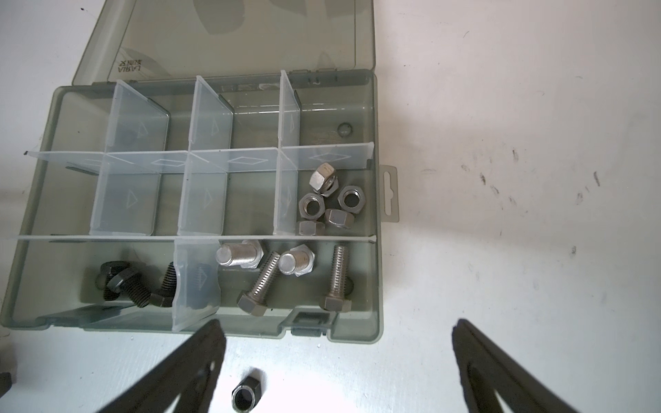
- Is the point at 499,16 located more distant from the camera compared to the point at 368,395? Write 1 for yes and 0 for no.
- 1
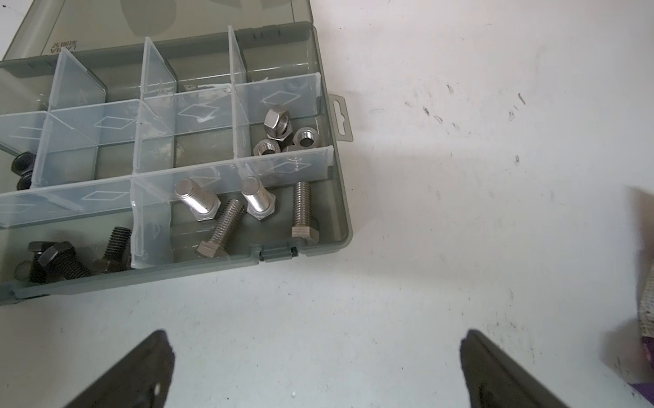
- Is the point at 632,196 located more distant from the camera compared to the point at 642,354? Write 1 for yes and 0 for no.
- 1
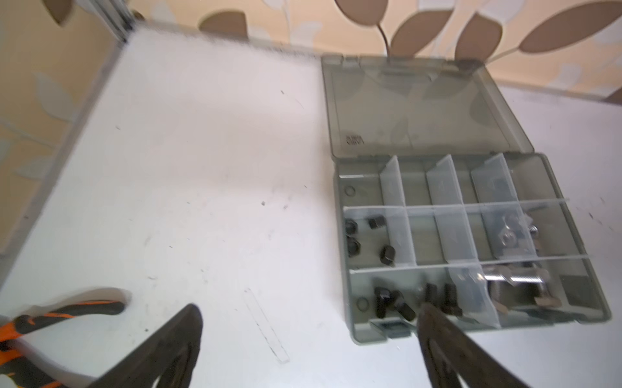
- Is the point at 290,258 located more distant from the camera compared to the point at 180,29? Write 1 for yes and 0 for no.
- 0
